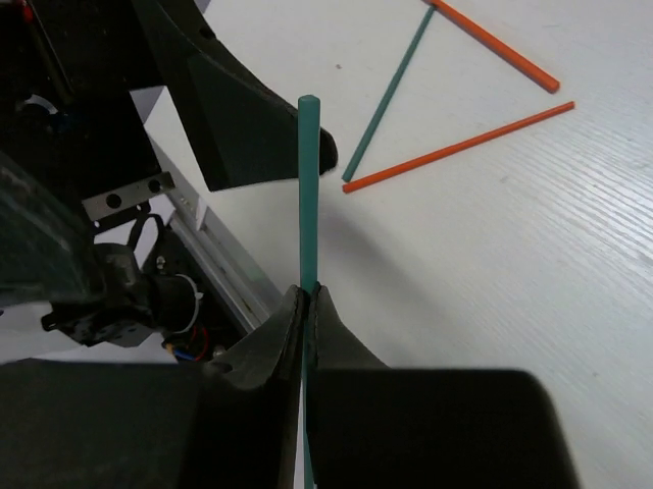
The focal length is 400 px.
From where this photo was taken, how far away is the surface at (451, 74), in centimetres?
32.8 cm
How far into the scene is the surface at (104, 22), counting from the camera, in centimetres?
15.8 cm
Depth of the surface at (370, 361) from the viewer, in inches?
3.2 in
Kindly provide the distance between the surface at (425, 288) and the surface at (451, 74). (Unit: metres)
0.178 m
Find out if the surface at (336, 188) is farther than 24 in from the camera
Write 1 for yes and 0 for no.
0
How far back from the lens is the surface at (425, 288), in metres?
0.319 m
